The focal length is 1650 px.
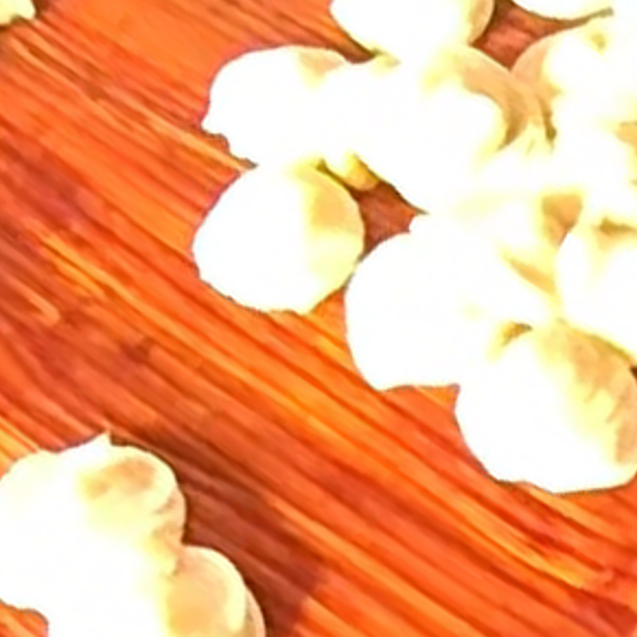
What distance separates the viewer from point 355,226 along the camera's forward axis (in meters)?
0.799

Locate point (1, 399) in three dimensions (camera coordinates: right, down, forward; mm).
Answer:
(-148, 37, 772)

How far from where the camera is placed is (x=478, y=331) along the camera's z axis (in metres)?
0.753

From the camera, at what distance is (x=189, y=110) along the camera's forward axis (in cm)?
88.8

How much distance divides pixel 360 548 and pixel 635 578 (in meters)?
0.117

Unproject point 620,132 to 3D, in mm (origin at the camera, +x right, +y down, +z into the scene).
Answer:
(152, -93, 823)

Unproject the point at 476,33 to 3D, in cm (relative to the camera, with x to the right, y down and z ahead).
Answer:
(8.8, -15.8, 90.9)

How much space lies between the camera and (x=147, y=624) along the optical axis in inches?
25.40

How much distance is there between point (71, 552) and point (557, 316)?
0.246m

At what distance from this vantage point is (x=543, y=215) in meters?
0.775

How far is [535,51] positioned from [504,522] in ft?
0.916

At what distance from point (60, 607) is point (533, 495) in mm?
211

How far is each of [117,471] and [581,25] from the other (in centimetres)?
35.6

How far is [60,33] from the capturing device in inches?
36.06

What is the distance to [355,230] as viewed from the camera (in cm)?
80.1

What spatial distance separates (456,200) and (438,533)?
17.8cm

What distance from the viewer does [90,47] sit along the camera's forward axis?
2.989 ft

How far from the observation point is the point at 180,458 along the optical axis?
2.442ft
